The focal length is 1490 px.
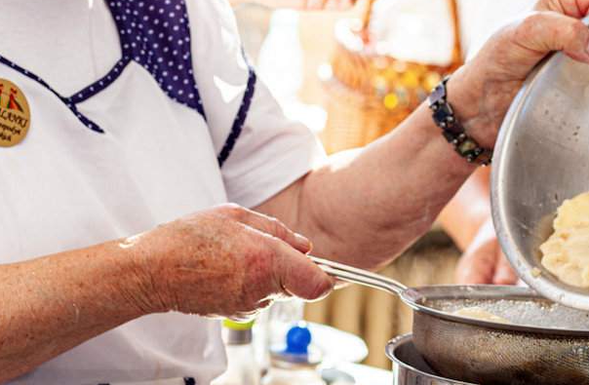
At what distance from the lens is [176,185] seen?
63.0 inches

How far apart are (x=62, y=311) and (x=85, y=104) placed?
0.31 meters

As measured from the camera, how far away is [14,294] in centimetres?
131

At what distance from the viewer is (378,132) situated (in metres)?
3.13

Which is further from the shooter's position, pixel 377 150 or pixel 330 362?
pixel 330 362

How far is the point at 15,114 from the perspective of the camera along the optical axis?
1.49 metres

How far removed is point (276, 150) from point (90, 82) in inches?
11.3

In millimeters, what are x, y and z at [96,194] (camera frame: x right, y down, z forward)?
(-200, 2, 1521)

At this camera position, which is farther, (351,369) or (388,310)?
(388,310)

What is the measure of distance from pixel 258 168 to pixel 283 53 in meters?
1.48

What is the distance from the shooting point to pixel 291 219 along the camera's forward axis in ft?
5.89

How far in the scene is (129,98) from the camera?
63.3 inches

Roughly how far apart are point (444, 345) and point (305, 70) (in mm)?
2575

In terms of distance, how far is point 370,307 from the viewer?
3440 millimetres

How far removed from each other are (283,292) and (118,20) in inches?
18.0

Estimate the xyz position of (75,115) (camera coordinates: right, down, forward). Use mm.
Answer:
(-223, -79, 1538)

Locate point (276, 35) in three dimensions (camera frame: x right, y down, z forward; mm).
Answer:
(-39, -342, 3241)

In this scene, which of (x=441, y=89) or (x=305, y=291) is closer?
(x=305, y=291)

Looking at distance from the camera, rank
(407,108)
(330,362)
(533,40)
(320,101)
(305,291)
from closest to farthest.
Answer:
(305,291), (533,40), (330,362), (407,108), (320,101)

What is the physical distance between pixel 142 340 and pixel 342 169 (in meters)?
0.36

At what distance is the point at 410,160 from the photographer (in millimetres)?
1717

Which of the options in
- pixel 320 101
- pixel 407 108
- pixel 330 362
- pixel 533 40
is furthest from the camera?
pixel 320 101

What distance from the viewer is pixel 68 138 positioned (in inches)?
60.0
